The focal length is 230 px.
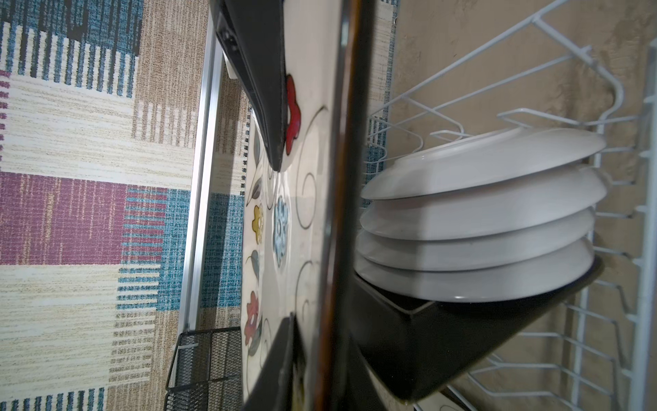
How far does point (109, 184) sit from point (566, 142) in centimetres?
57.5

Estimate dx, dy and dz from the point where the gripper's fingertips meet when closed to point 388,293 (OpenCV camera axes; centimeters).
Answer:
(6.0, 2.0, 9.1)

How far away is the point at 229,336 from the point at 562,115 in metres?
0.558

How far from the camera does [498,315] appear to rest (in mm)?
146

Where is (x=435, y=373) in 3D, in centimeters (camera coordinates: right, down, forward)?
(6.7, 9.1, 12.8)

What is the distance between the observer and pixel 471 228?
0.151 m

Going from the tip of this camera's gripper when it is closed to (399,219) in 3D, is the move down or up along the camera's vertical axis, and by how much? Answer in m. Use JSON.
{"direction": "up", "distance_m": 0.035}

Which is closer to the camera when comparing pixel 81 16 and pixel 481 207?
pixel 481 207

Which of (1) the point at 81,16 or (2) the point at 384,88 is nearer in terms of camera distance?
(1) the point at 81,16

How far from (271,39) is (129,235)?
1.530 ft

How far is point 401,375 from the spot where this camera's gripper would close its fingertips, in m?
0.076

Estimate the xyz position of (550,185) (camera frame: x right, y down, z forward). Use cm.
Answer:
(14.5, -0.8, 14.1)

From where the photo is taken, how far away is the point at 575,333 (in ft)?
0.690

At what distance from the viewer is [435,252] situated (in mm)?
162

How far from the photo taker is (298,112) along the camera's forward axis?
0.089m

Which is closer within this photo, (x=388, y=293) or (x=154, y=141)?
(x=388, y=293)

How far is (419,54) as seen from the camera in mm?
446

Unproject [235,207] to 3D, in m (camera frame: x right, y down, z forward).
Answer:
(-0.163, 0.017, 0.473)

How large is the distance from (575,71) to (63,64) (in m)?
0.692

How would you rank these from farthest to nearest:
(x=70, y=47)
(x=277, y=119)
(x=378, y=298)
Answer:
(x=70, y=47)
(x=378, y=298)
(x=277, y=119)

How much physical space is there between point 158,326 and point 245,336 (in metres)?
0.365

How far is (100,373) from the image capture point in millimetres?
403

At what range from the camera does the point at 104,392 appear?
0.405 metres

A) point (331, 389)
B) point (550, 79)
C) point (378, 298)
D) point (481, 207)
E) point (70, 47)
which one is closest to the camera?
point (331, 389)

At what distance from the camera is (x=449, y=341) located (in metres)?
0.138

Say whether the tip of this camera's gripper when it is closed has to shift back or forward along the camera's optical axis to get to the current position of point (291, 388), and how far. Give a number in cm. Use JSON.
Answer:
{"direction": "back", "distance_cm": 3.2}

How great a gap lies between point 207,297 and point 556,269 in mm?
505
